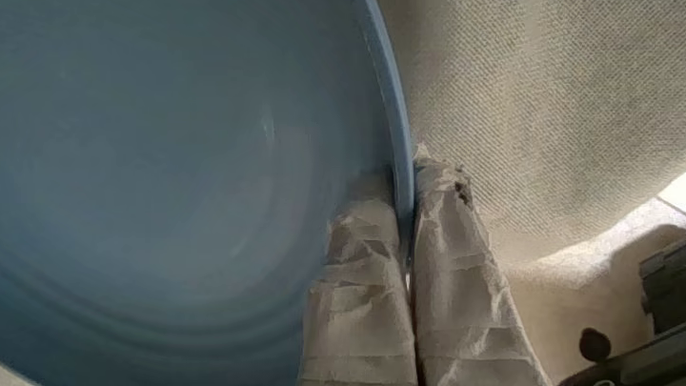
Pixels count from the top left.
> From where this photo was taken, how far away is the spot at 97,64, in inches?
I'd say 6.5in.
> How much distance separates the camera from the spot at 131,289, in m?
The camera is 0.193m from the spot at 131,289.
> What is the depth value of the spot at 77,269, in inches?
7.7in or so.
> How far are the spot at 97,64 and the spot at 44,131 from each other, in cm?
Straight line: 3.3cm.
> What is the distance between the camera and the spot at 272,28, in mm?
Around 135mm.
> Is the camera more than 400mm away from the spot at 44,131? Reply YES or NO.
NO.
